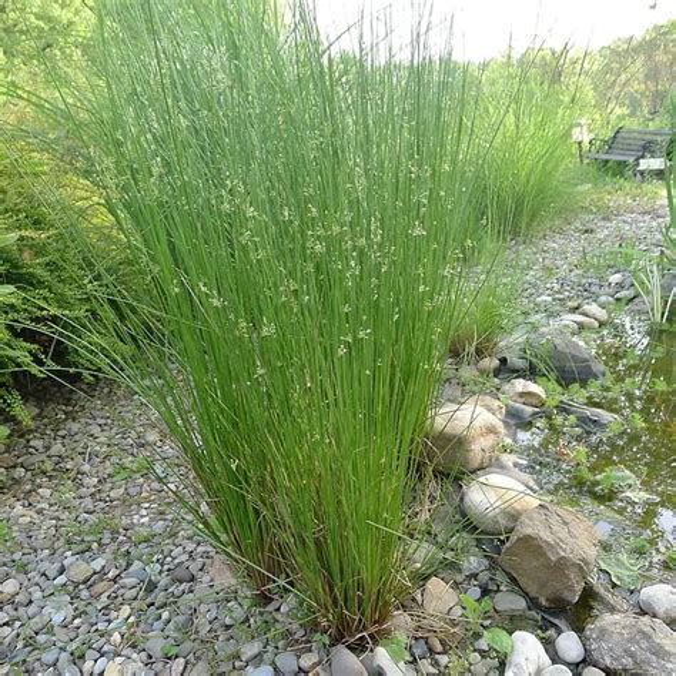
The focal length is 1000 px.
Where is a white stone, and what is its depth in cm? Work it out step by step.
Pixel: (497, 502)
Endpoints: (462, 505), (539, 501)
Apparent size = √((539 − 462)² + (505 − 501)²) = 77 px
True size ≈ 18.9 cm
Depth = focal length × true size ÷ apparent size = 1000 × 18.9 ÷ 77 = 245.5 cm
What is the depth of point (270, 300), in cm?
191.5
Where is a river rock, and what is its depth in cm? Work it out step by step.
Pixel: (551, 555)
Endpoints: (548, 606), (552, 505)
Apparent size = √((552 − 548)² + (606 − 505)²) = 101 px
True size ≈ 23.1 cm
Depth = focal length × true size ÷ apparent size = 1000 × 23.1 ÷ 101 = 228.7 cm
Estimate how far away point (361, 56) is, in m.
2.085
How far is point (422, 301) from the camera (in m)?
2.124
